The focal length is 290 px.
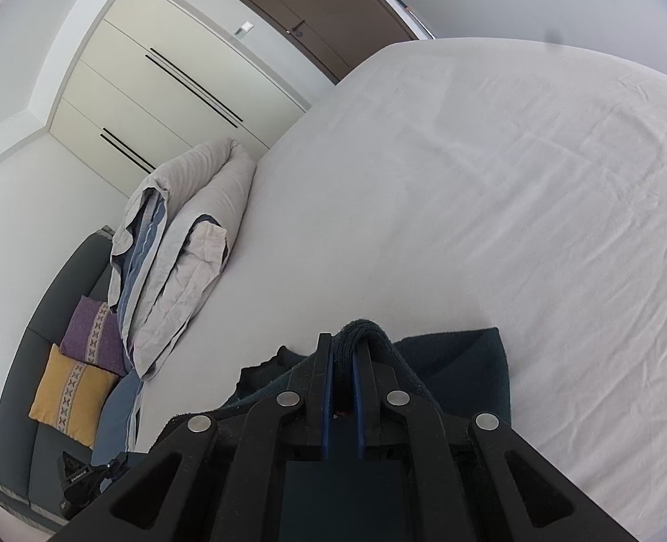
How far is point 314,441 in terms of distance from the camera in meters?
0.067

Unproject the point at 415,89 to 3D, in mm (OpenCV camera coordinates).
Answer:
(169, -381, 498)

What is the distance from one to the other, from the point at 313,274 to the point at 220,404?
10.66 inches

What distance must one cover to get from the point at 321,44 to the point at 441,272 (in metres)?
2.522

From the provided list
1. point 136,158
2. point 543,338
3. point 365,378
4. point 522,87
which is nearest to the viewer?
point 365,378

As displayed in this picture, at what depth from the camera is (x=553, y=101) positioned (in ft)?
0.739

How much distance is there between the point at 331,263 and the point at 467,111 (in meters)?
0.301

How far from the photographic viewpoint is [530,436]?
0.431 feet

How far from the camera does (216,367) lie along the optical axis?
0.491 metres

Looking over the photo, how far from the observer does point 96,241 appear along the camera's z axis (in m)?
1.506

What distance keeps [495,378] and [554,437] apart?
62 millimetres

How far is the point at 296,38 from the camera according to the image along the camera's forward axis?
5.981 ft

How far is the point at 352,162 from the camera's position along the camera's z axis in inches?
20.52

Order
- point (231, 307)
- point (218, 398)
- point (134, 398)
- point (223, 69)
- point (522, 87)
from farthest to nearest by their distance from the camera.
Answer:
1. point (223, 69)
2. point (134, 398)
3. point (231, 307)
4. point (218, 398)
5. point (522, 87)

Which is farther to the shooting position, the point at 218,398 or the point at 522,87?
the point at 218,398

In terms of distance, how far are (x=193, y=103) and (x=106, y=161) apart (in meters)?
0.983

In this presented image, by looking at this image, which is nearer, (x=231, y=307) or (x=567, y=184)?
(x=567, y=184)

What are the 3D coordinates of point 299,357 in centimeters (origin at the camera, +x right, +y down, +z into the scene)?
(-4.0, 10.3, 33.2)

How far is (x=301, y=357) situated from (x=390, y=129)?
1.370 ft

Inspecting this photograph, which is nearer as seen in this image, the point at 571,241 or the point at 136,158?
the point at 571,241

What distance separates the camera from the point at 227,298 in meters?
0.613

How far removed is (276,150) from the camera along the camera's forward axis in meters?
1.087

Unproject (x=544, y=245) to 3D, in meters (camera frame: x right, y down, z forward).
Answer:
(0.172, -0.021, 0.189)
